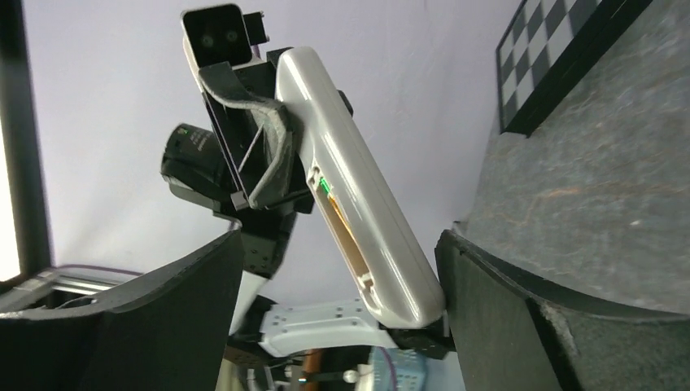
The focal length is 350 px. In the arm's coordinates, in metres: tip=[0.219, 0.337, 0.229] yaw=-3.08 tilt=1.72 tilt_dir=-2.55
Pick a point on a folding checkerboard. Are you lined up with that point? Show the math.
Folding checkerboard: pixel (561, 32)
Where the gripper would land if it went straight down: (350, 238)
Offset right in the picture: about 0.244 m
Offset up in the picture: about 0.166 m
Picture right, in the arm's axes = (cos(yaw), sin(yaw)) = (cos(-3.08), sin(-3.08)) = (-0.998, -0.062)
Picture up, in the arm's axes = (-sin(yaw), cos(yaw)) = (0.062, -0.998)
Move = offset right * picture right + offset up * picture up = 0.244 * (-0.998, -0.062) + 0.166 * (0.062, -0.998) = (-0.233, -0.181) m
Target = tip + move = (0.219, 0.337) + (-0.233, -0.181) = (-0.014, 0.156) m
Distance to move = sqrt((-0.233)^2 + (-0.181)^2) = 0.295 m
Lined up (within 0.02 m)? 0.295 >= 0.02, so no
